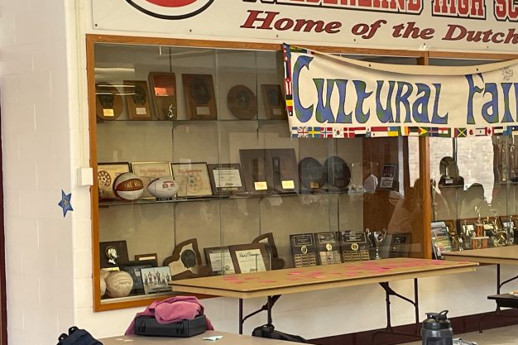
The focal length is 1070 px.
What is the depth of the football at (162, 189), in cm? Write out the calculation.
Endpoints: (146, 188), (178, 188)
Actual span ≈ 22.1 cm
Span in the image = 178 - 146 = 32 px
Distance = focal length × actual span / span in the image = 1070 × 22.1 / 32 = 739.0 cm
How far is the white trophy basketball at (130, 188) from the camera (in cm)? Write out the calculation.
Endpoints: (112, 186), (144, 186)
Actual span ≈ 21.5 cm
Span in the image = 144 - 112 = 32 px
Distance = focal length × actual span / span in the image = 1070 × 21.5 / 32 = 718.9 cm
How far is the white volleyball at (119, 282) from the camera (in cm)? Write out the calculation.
Endpoints: (105, 284), (133, 284)
Actual span ≈ 18.7 cm
Span in the image = 133 - 105 = 28 px
Distance = focal length × actual span / span in the image = 1070 × 18.7 / 28 = 714.6 cm
